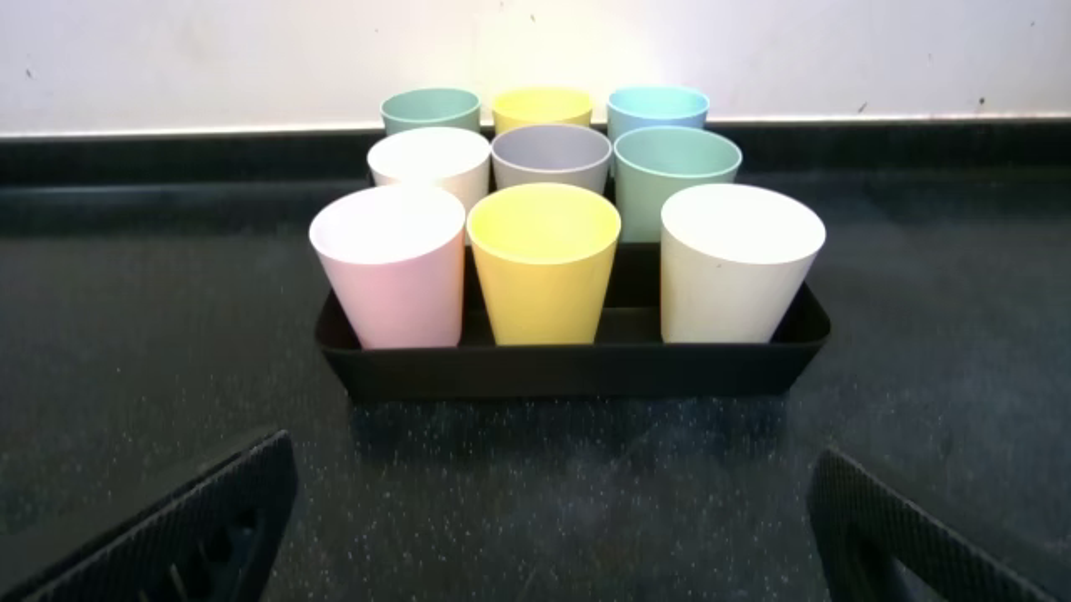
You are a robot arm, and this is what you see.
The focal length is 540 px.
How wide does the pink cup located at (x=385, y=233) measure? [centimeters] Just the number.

6.5

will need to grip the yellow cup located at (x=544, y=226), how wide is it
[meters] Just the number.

0.064

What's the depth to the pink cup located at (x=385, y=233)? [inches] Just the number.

11.4

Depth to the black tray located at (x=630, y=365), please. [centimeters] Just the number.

27.5

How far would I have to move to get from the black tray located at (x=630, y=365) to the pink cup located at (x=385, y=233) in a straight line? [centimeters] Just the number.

14.5

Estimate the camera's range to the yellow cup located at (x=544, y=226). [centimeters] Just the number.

29.6

